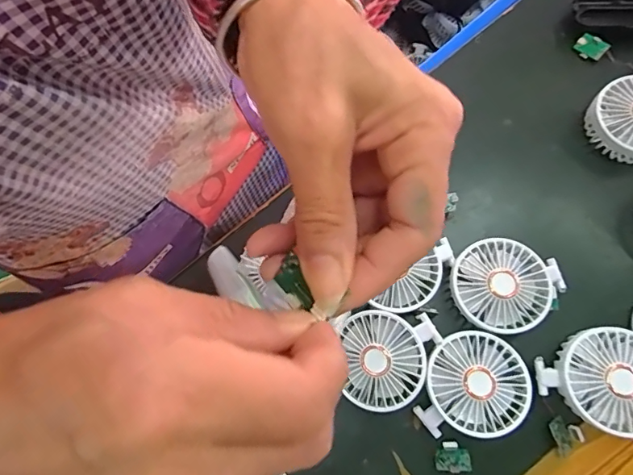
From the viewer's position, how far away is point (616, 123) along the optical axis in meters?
0.485

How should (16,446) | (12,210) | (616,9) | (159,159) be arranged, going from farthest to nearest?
1. (616,9)
2. (159,159)
3. (12,210)
4. (16,446)

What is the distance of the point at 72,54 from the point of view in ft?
0.669

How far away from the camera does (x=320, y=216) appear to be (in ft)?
0.521

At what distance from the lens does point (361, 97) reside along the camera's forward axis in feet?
0.483

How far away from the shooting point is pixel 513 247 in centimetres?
45.7

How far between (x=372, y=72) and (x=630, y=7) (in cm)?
54.5

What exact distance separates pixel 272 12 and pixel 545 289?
1.289 feet

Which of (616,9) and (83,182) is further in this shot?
(616,9)

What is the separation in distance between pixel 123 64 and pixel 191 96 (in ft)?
0.433

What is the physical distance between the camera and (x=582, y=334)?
438 mm

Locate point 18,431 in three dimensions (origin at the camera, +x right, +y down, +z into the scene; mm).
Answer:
(-73, 47, 111)

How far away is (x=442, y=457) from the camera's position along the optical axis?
451 millimetres

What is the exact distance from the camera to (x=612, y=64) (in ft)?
1.670

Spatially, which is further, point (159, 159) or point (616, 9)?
point (616, 9)

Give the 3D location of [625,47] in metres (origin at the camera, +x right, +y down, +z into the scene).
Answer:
(0.338, -0.212, 0.507)

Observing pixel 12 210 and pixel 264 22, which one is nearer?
pixel 264 22

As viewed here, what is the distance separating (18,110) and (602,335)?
1.568 feet

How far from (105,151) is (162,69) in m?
0.065

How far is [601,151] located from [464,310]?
236 mm

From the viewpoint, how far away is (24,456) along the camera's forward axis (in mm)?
111

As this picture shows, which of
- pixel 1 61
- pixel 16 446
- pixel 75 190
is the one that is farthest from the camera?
pixel 75 190

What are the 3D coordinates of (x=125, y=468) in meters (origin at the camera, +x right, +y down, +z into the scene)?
(-0.044, 0.051, 0.105)
